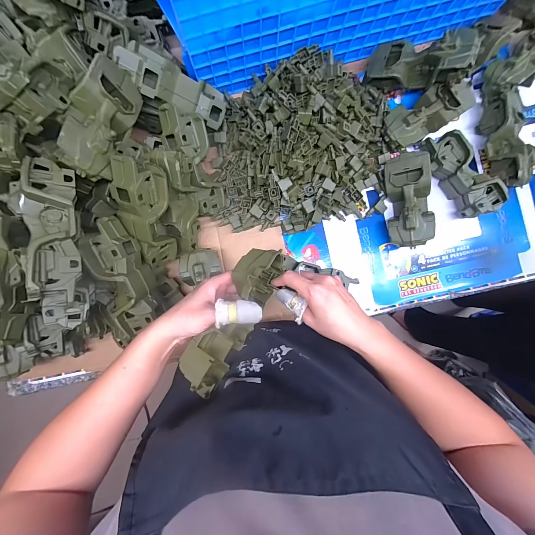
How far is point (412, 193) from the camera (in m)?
0.466
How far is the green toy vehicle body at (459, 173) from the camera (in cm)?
50.4
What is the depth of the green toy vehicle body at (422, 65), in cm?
46.8
